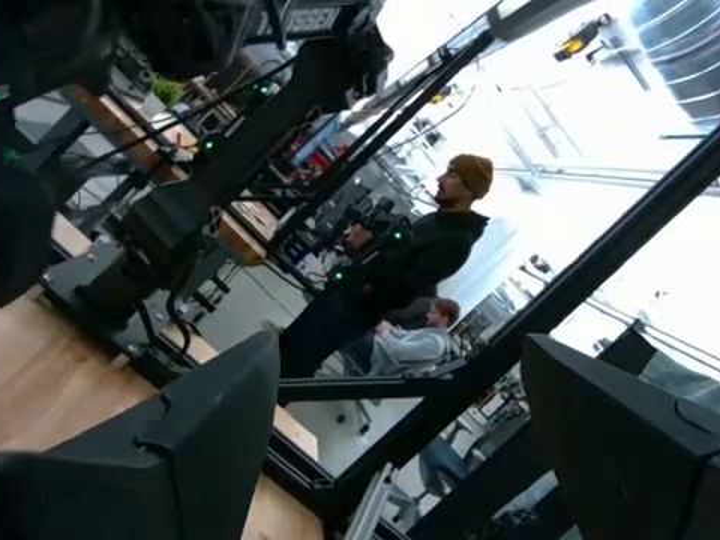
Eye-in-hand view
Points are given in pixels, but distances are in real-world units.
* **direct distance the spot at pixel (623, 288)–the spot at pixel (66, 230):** 13.2ft.
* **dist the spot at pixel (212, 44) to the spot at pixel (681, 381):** 7.6ft.
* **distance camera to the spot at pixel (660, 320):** 11.6ft.
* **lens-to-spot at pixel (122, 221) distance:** 1.6ft.
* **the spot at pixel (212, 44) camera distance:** 0.9ft.
